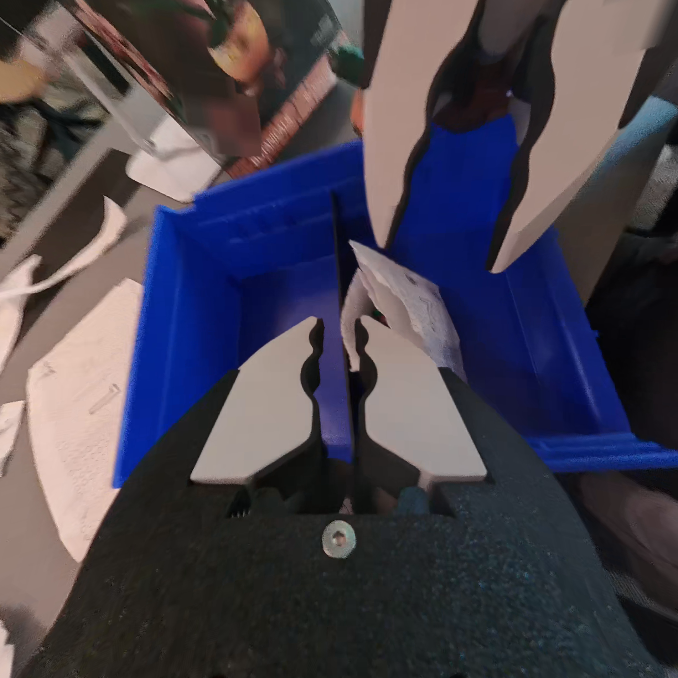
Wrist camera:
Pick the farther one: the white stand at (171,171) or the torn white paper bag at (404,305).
the white stand

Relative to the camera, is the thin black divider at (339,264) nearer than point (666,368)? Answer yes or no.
yes

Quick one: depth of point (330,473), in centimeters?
23.0 cm

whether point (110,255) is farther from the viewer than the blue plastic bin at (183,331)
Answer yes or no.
yes

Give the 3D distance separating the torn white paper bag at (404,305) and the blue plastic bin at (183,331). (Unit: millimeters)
180 mm

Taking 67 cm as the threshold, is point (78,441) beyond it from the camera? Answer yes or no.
no

